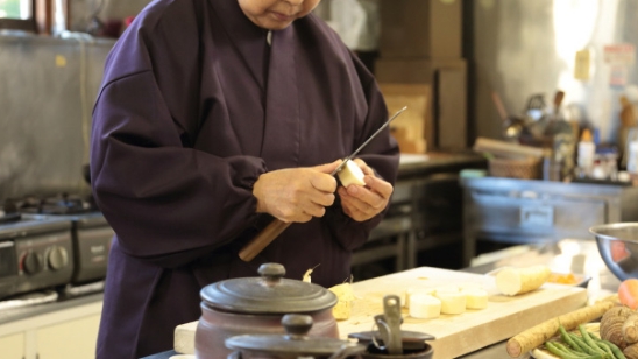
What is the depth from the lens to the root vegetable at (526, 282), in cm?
179.0
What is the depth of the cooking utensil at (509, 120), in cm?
435.9
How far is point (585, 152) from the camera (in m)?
4.082
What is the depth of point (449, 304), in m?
1.638
